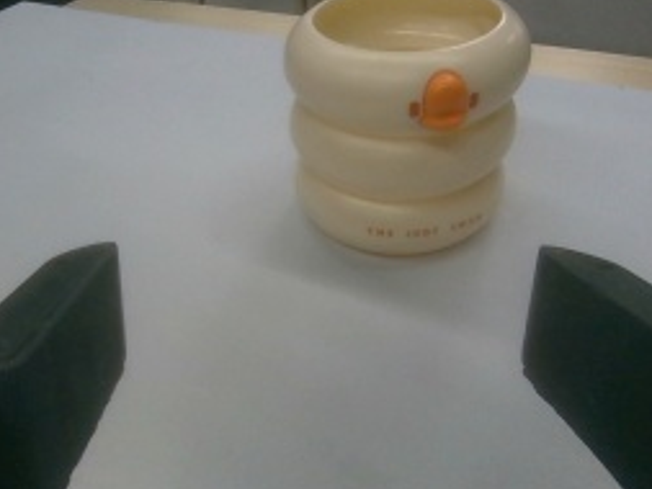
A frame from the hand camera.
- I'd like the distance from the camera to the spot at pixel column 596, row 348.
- Approximately 85 mm.
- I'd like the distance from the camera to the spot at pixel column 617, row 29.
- Approximately 1870 mm.
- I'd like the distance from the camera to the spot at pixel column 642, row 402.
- Approximately 78 mm.
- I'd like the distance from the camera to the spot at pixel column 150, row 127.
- Approximately 378 mm.
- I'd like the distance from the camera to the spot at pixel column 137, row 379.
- Approximately 228 mm.
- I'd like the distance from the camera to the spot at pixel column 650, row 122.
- Approximately 357 mm.
